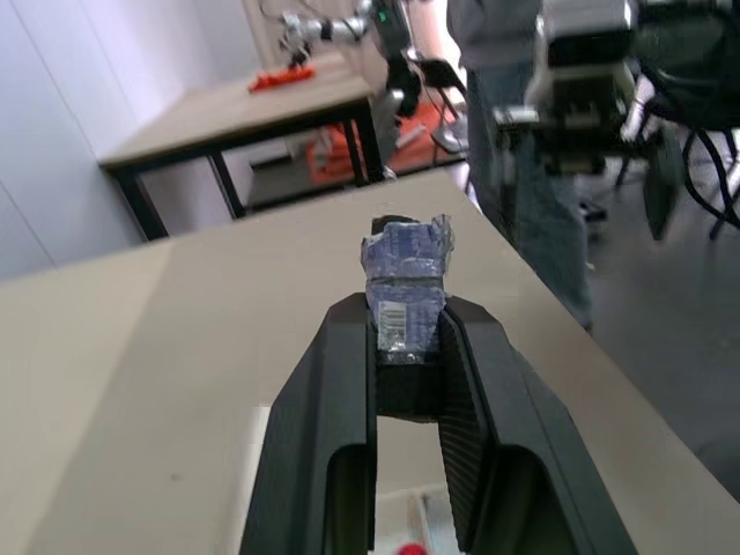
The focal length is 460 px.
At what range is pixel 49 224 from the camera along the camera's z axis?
84.8 cm

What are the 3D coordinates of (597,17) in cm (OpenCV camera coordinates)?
(12.3, -14.1, 23.9)

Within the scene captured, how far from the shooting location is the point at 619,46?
0.790 ft

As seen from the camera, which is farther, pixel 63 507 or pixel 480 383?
pixel 63 507

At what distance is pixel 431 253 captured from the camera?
93 millimetres

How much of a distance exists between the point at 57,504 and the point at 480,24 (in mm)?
1027

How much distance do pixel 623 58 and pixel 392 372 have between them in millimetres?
253

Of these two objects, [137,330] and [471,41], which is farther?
[471,41]

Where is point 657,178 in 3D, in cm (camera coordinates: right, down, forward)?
(16.3, -5.8, 25.1)

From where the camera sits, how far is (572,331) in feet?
1.11

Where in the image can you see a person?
(516, 98)

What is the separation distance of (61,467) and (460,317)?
37.4cm

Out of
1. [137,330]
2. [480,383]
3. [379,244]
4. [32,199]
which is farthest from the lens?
[32,199]

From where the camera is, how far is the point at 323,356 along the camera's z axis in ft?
0.24

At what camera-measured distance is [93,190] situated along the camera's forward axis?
99.4 centimetres

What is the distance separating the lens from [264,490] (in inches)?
2.29

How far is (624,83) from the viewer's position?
0.25 m

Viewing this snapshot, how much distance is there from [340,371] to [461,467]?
0.95 inches
